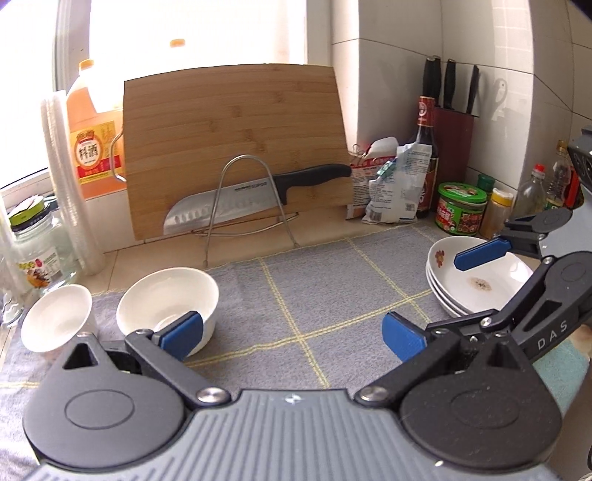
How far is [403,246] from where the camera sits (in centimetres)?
42.9

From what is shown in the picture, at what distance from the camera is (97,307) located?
300mm

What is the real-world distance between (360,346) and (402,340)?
0.17m

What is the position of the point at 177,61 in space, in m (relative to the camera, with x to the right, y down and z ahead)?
(-0.199, -0.321, 0.362)

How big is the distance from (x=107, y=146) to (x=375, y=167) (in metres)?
0.49

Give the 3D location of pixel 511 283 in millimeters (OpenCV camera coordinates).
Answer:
(306, 48, 296)

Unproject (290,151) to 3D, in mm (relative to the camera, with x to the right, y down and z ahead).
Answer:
(-4, -149, 404)

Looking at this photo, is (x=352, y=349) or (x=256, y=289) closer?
(x=352, y=349)

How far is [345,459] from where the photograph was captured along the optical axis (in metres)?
0.04

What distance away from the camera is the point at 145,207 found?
34.6 centimetres

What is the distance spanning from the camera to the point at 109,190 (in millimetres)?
384

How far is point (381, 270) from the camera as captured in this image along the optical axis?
0.38 meters

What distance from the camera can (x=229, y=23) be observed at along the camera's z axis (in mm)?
417

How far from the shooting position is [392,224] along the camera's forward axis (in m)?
0.49

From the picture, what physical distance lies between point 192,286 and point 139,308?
0.220ft

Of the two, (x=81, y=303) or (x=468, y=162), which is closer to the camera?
(x=81, y=303)

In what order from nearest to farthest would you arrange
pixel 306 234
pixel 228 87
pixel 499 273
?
pixel 499 273
pixel 228 87
pixel 306 234

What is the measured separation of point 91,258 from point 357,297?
0.41m

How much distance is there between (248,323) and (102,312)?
0.20m

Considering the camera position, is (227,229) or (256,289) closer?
(256,289)

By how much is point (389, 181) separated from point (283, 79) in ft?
0.83

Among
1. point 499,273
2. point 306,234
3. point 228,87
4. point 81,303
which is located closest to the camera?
point 81,303

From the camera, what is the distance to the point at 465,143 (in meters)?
0.47
